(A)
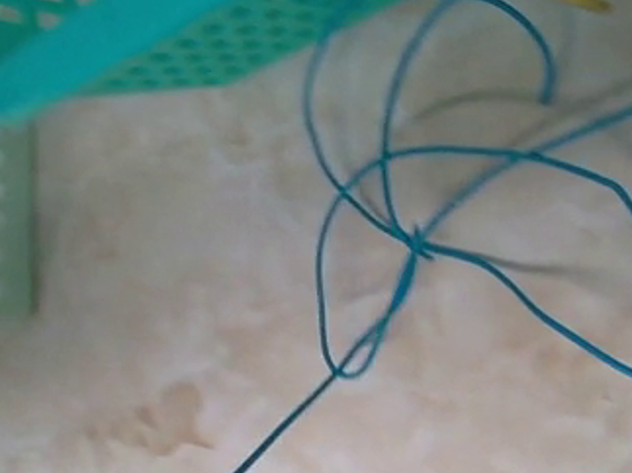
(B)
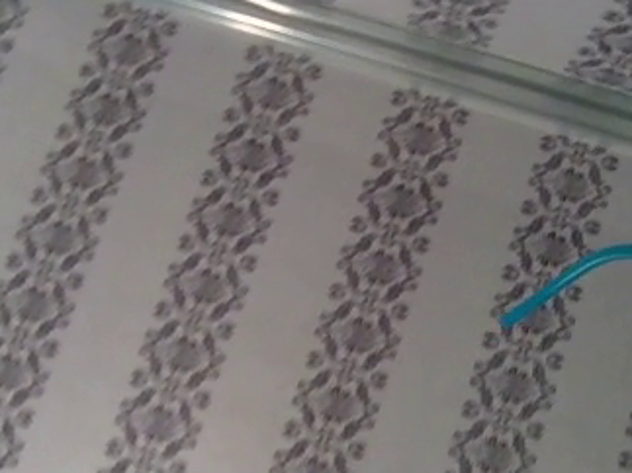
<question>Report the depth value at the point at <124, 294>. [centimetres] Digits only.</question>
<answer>65.4</answer>
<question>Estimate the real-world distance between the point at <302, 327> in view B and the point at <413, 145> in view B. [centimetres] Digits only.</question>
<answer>18.4</answer>
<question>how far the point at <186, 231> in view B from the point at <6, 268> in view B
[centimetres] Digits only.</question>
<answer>15.7</answer>
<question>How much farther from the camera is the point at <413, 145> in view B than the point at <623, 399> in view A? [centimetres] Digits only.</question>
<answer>48.0</answer>
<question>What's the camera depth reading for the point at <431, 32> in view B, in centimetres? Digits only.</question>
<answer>64.7</answer>
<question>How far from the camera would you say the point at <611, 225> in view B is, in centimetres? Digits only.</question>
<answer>65.3</answer>
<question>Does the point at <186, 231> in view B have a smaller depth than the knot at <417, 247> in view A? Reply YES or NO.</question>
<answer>NO</answer>
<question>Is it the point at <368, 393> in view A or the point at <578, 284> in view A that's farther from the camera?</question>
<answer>point at <368, 393> in view A</answer>
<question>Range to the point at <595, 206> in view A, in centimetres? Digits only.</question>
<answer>19.5</answer>
